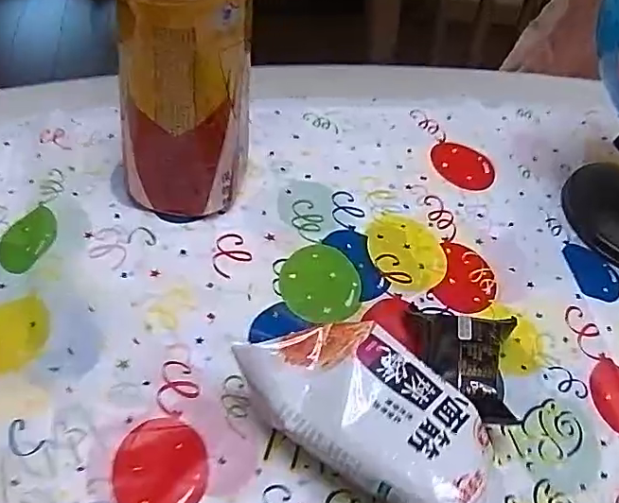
depth of the juice bottle = 32.0 cm
small black packet pixel = (468, 350)
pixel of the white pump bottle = no white pump bottle visible
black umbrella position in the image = not in the image
farther one between the spot at pixel (210, 232) and the white snack pouch at (373, 425) = the spot at pixel (210, 232)
